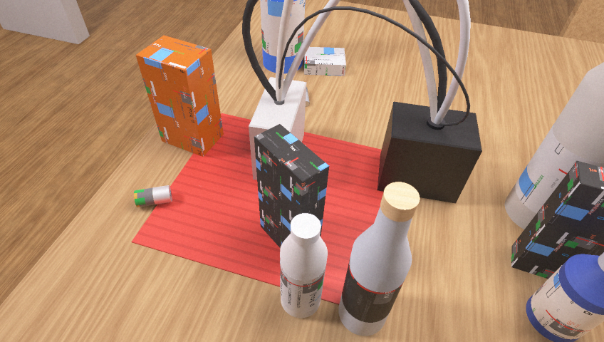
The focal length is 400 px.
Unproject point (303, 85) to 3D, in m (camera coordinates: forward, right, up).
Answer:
(0.633, 0.003, 0.134)

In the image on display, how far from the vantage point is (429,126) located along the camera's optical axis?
1.878 ft

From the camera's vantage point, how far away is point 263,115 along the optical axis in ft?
1.902

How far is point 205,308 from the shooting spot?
504 millimetres

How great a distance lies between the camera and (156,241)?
566mm

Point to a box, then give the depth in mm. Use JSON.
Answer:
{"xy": [182, 93], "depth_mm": 592}

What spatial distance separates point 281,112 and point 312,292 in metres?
0.261

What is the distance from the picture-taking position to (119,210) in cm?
60.3

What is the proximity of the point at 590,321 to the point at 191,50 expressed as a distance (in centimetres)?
60.9

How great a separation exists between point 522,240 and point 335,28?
0.678 m

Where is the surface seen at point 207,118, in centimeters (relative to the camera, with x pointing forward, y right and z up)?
(65.3, -15.3, 8.5)

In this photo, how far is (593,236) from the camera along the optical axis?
47.0 cm

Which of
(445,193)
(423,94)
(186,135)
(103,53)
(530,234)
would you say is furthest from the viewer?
(103,53)

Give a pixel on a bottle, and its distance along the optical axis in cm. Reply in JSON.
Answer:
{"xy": [379, 263], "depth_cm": 37.6}

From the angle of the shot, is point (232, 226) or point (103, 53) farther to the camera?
point (103, 53)

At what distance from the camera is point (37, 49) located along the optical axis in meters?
2.031

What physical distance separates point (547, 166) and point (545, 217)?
7.9cm

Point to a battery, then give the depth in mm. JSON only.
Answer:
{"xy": [152, 196], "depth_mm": 592}

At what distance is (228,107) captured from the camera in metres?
0.776

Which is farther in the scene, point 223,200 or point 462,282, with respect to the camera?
point 223,200
